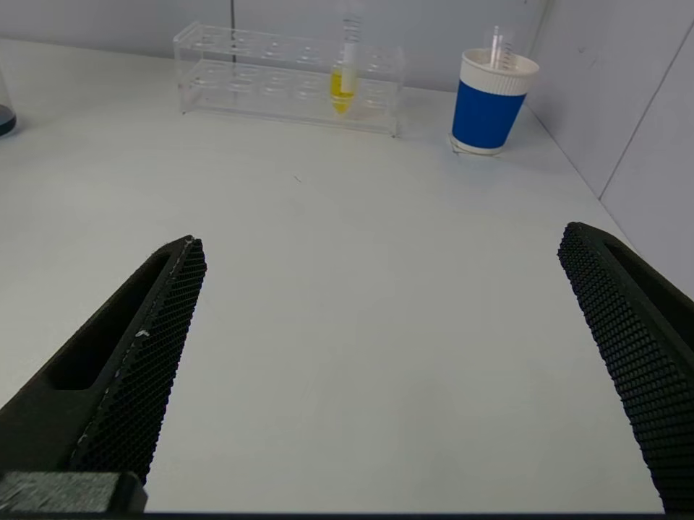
- 3D distance between the spot at pixel (x=161, y=190) and the spot at pixel (x=426, y=193) (centimetres): 22.9
- closer one (the spot at pixel (x=604, y=289), the spot at pixel (x=199, y=36)): spot at pixel (x=604, y=289)
- closer to viewer the spot at pixel (x=426, y=193) vs the spot at pixel (x=309, y=335): spot at pixel (x=309, y=335)
- the spot at pixel (x=161, y=190) distance from viewpoint (centimetres): 38.5
- which farther the spot at pixel (x=491, y=93) vs the spot at pixel (x=293, y=353): spot at pixel (x=491, y=93)
